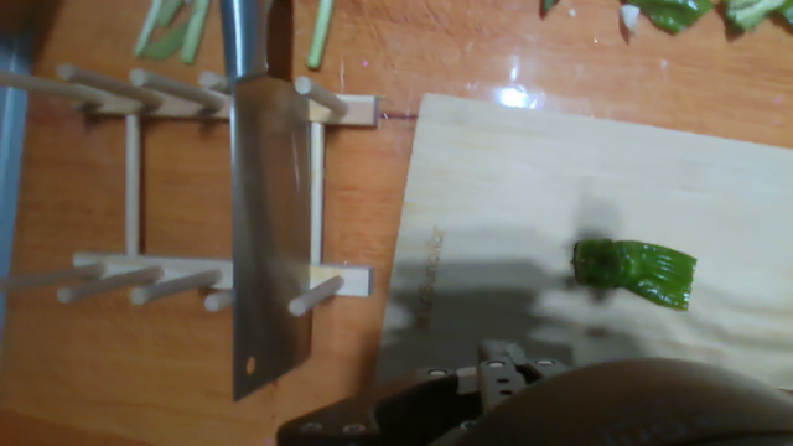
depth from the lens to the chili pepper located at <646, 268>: 13.7 inches
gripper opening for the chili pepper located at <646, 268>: 1.2 inches
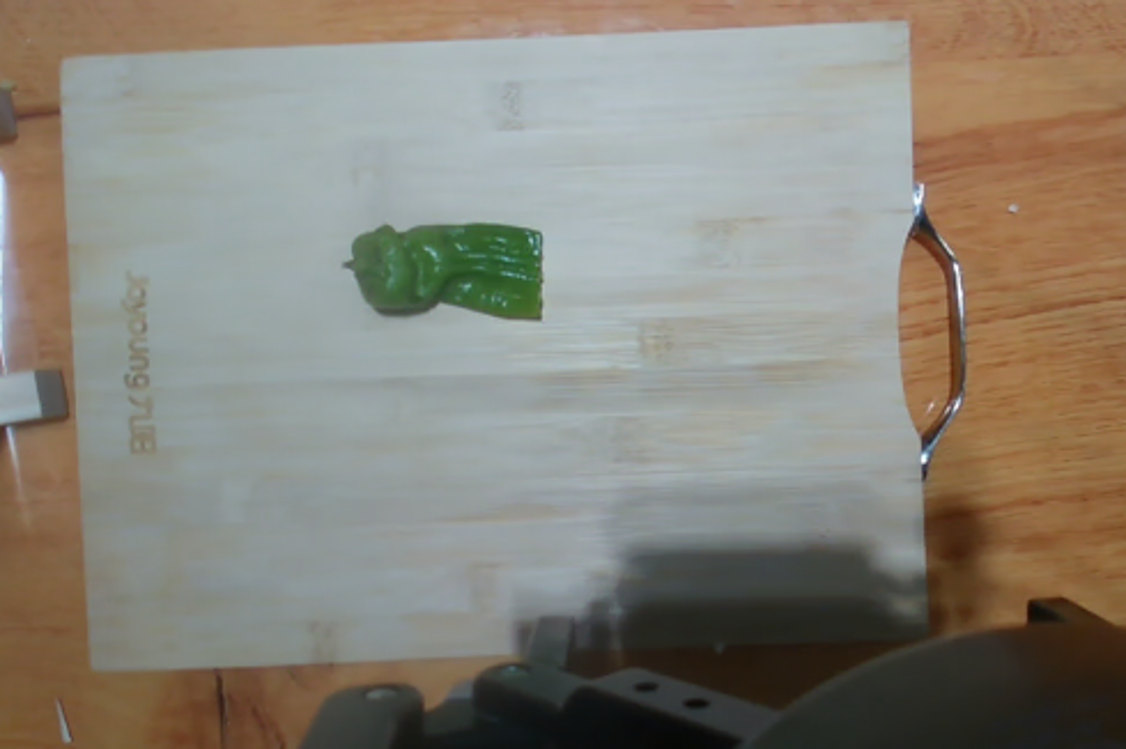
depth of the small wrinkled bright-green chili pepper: 15.7 inches
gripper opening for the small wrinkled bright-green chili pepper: 1.1 inches
